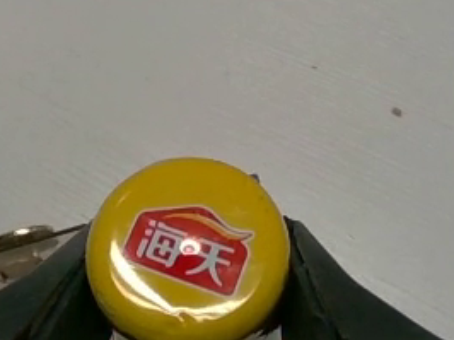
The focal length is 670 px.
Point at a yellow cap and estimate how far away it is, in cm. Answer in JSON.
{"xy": [186, 245], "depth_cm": 11.1}
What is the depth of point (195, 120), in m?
0.390
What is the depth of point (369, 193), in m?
0.372
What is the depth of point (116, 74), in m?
0.401
